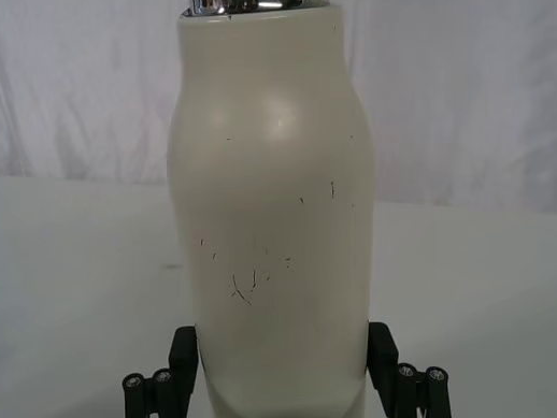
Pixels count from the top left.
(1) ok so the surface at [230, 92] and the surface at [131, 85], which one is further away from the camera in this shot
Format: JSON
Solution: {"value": "surface at [131, 85]"}
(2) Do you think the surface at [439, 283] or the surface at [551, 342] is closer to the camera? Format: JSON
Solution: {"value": "surface at [551, 342]"}
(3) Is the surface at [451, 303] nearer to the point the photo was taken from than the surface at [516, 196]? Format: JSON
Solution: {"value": true}
